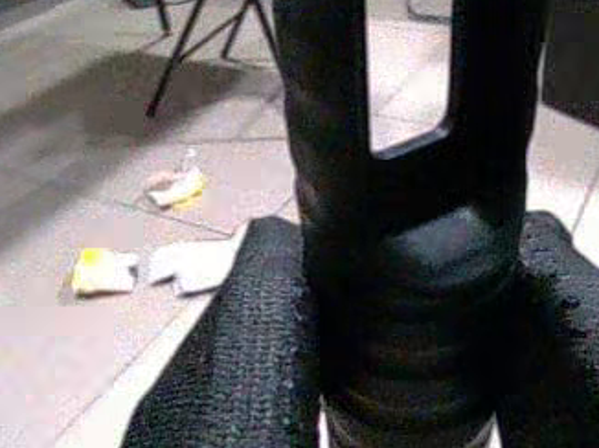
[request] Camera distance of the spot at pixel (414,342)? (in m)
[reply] Approximately 0.077 m
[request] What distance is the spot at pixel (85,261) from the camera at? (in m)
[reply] Approximately 1.327 m
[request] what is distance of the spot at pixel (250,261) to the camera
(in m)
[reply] Approximately 0.081 m
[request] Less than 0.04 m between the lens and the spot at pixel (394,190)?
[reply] No
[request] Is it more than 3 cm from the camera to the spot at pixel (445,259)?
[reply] Yes
